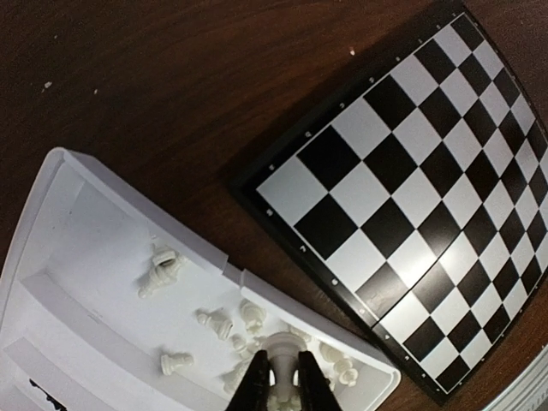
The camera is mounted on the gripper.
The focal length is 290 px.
> Is pixel (73, 116) set back farther from the camera than pixel (398, 399)?
no
> Estimate, in the real 3D scene, the distance from pixel (58, 396) to pixel (263, 115).
28.6 cm
> what is distance of pixel (263, 115) to the camera
19.1 cm
> Pixel (73, 116) is how far from pixel (145, 104)?
6.4 cm
> How far is it from pixel (116, 335) over to pixel (398, 399)?
25.3 cm
> What is the depth value of pixel (58, 396)?
16.0 cm
> Distance of pixel (145, 104) from the lens?
18.1 cm
> Depth estimate for pixel (116, 335), please.
18.3 cm
